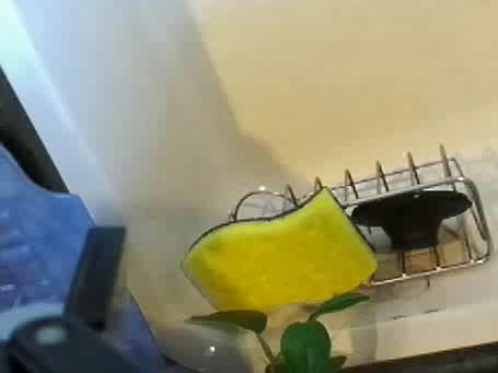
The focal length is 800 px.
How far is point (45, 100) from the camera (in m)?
0.404
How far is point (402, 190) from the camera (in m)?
0.513
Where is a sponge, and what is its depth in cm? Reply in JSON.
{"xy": [293, 258], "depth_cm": 51.5}
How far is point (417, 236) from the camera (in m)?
0.530
